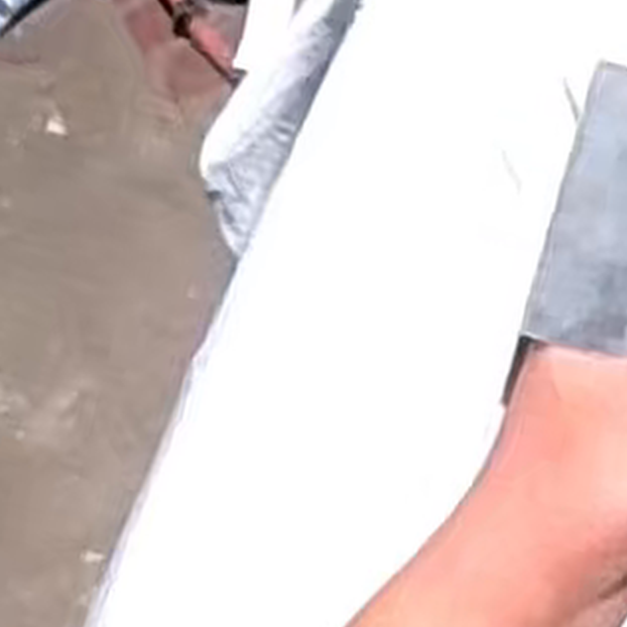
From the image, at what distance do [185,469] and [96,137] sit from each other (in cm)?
79.5

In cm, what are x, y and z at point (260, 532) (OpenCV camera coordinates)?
(-1.5, 6.5, 45.9)

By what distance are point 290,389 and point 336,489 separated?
0.112 feet

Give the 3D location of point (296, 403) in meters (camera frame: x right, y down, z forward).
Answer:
(-0.005, 0.027, 0.471)

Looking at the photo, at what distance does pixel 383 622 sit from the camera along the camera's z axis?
0.40m

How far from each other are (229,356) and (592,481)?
0.14 meters

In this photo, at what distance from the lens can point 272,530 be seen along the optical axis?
0.46m

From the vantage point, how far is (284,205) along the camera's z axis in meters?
0.48

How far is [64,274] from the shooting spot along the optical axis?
1172mm

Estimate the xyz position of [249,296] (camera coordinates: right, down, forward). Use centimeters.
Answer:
(-2.0, -0.5, 48.1)

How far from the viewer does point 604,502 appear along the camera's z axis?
382 mm

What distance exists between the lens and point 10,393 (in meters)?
1.10

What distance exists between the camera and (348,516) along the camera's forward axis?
45.7 cm

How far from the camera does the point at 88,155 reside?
4.008ft

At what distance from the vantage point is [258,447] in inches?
18.43
